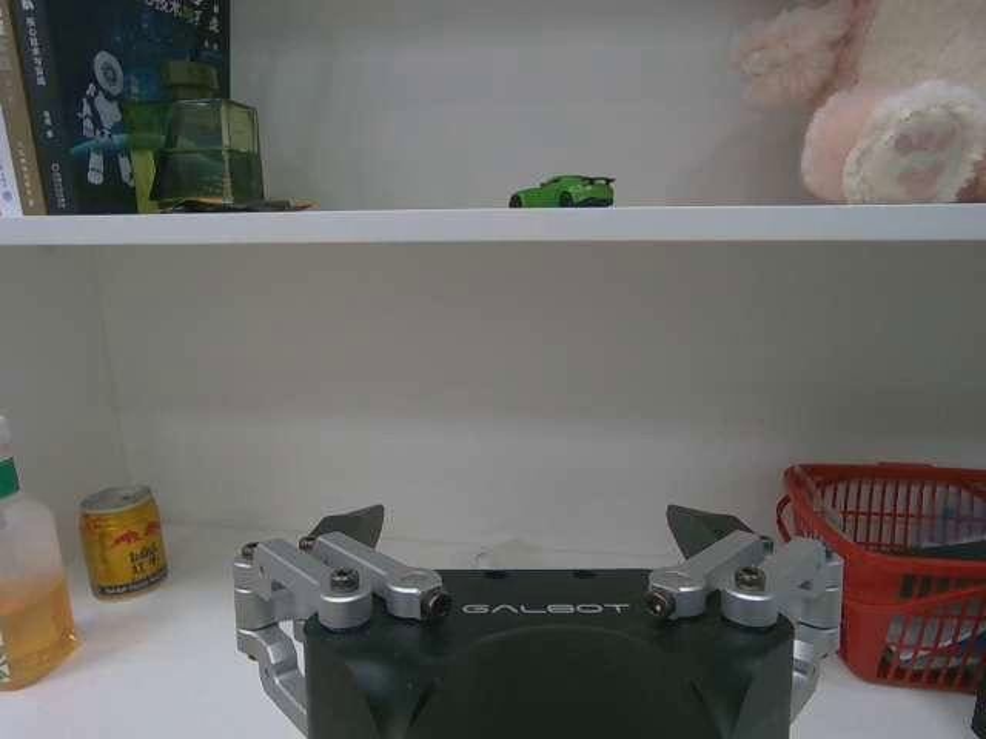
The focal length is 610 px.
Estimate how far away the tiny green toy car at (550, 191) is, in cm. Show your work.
Physical size ~ 7.1 cm
Opposite edges: (516, 192), (613, 190)
Size in pixels = sqrt((613 - 516)**2 + (192 - 190)**2) = 97 px
Distance from the camera = focal length * physical size / size in pixels = 610 * 7.1 / 97 = 44.6 cm
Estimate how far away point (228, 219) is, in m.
0.367
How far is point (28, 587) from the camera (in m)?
0.453
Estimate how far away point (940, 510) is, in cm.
56.7
